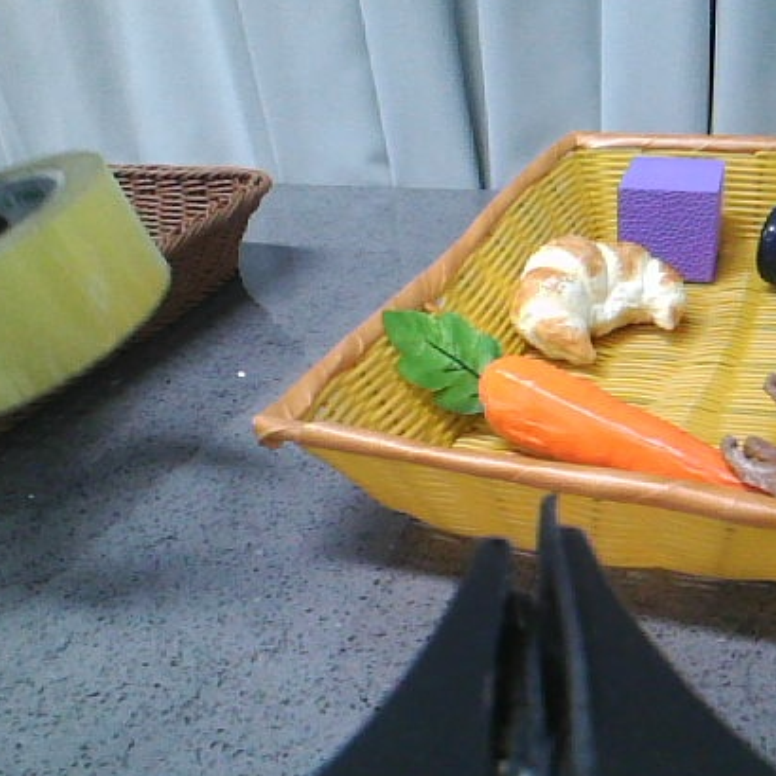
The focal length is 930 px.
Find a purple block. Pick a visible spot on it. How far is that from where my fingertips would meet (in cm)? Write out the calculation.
Where the fingertips would meet: at (538, 607), depth ≈ 11.7 cm
Purple block: at (672, 212), depth ≈ 55.8 cm
Ahead = object depth - fingertip depth = 55.8 - 11.7 = 44.1 cm
Right of the fingertips ≈ 9.2 cm
Down from the fingertips ≈ -11.5 cm
Distance = sqrt(ahead^2 + right^2 + down^2) = sqrt(44.1^2 + 9.2^2 + (-11.5)^2) = 46.5 cm
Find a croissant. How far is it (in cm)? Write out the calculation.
Position in the image: (589, 288)
Edge pixels: (518, 292), (681, 314)
Apparent size = sqrt((681 - 518)^2 + (314 - 292)^2) = 164 px
Actual size ≈ 9.3 cm
Distance from the camera = focal length * actual size / apparent size = 930 * 9.3 / 164 = 52.7 cm
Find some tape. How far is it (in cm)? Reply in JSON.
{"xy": [31, 288], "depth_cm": 29.8}
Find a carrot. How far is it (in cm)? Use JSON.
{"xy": [578, 415], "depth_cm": 40.3}
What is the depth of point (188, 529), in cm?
42.0
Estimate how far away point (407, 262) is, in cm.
68.1
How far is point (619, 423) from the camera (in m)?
0.396
